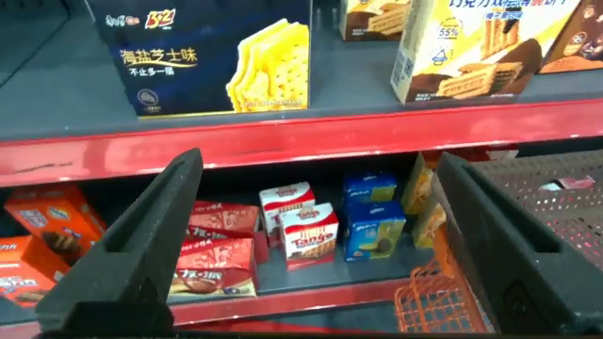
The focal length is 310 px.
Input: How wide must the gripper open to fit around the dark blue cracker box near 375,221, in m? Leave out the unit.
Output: 0.107
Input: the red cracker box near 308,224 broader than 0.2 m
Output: no
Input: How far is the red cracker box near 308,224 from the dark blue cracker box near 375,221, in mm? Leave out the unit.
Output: 124
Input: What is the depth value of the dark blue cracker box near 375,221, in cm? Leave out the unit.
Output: 56.8
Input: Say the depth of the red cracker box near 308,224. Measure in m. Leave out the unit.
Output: 0.562
